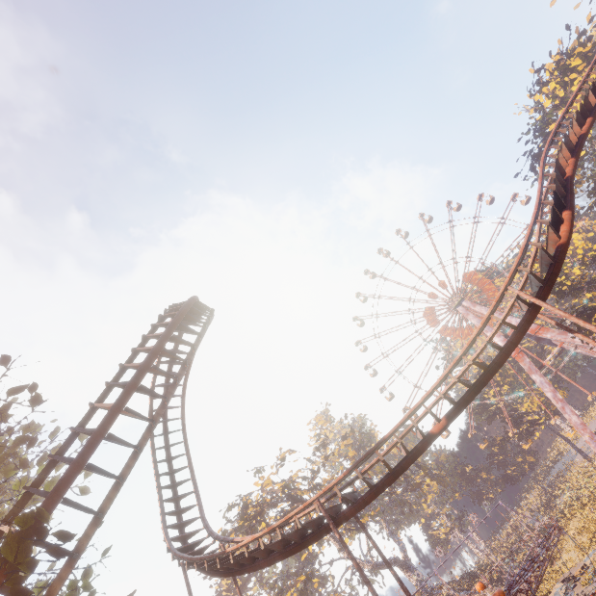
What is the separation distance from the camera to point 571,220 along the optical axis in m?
11.3

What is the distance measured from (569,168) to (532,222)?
5492mm

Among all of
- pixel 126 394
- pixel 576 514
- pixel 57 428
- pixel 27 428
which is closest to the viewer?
pixel 126 394

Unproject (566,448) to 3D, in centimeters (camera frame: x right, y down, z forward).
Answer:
(5655, 3169, 6462)

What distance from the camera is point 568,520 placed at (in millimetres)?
34756

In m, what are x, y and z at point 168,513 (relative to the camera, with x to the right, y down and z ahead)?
(-7.68, 12.76, 18.14)

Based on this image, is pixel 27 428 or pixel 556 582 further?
pixel 556 582

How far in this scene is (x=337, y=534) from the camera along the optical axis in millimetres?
10142

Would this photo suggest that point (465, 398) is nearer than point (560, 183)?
Yes

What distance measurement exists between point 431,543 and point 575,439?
37.2 m

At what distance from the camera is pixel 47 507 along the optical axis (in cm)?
790

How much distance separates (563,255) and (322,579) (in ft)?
227

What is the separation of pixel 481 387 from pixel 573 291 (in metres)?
34.0

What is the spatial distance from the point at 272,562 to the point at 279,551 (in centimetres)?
75

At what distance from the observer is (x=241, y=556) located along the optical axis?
524 inches

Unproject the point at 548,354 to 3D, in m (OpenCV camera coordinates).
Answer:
(60.97, 13.91, 74.91)

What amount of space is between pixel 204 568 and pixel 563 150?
25.0m

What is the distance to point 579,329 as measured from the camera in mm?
31133

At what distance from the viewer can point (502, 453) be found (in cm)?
5953

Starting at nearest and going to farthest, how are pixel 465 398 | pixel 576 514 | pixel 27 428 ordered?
pixel 465 398
pixel 27 428
pixel 576 514

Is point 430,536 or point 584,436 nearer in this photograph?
point 584,436

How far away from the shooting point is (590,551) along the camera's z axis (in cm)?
2561

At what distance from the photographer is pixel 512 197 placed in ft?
176
